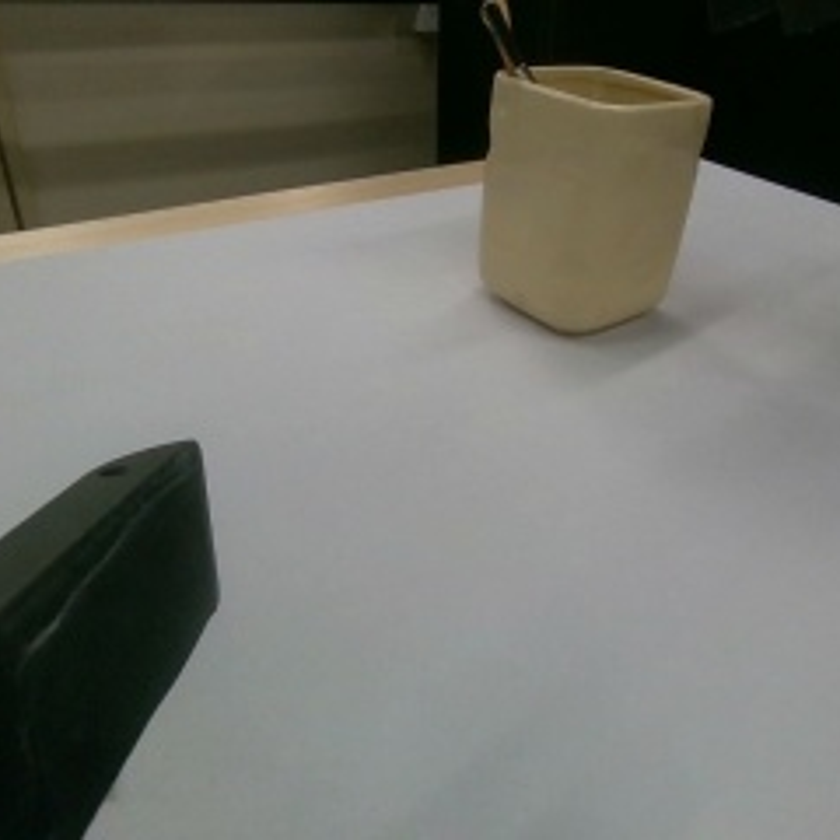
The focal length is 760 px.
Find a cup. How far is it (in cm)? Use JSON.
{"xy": [596, 127], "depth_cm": 31.7}
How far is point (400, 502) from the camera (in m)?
0.262
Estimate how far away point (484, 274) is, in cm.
39.6
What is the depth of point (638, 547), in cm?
25.4
